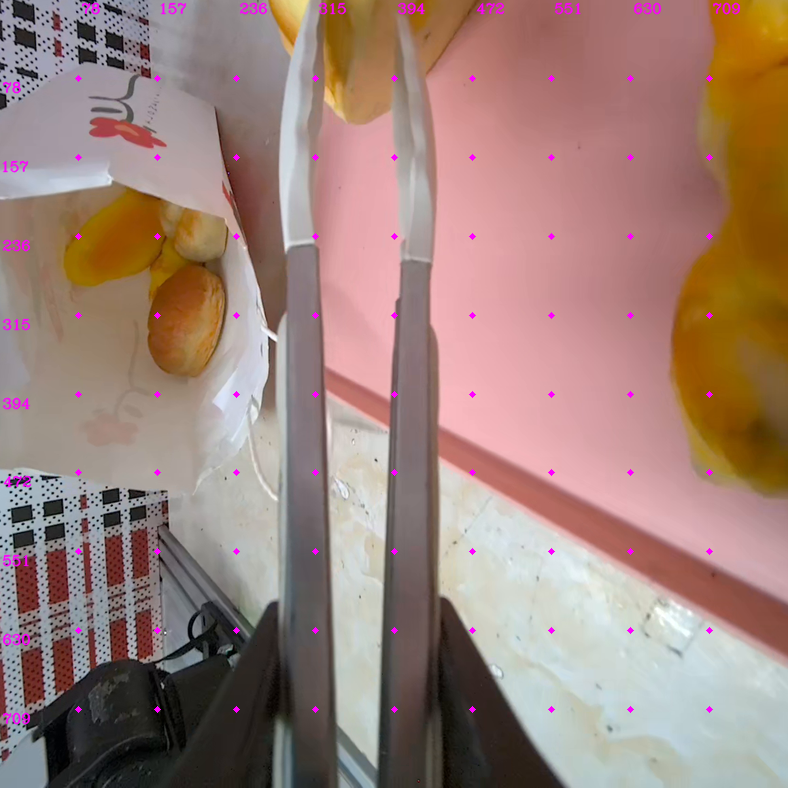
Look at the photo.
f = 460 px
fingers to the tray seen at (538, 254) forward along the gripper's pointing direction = 4.4 inches
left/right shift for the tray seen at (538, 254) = Right 2.9 inches
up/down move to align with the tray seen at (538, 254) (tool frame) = Up 1.8 inches
